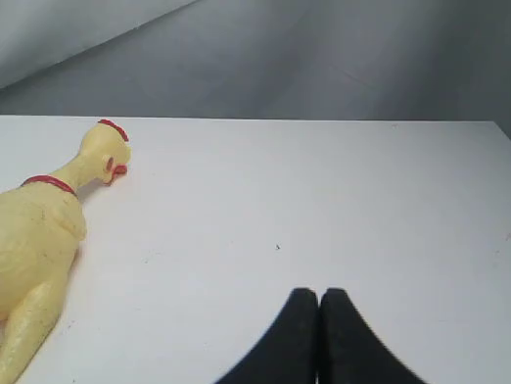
<question>Side offset from my fingertips to the chicken at x=40, y=243, in inches?</question>
<answer>Left 7.7 inches</answer>
<question>how far do the fingers have to go forward to get to the chicken at x=40, y=243
(Unit: inches)</question>
<answer>8.8 inches</answer>
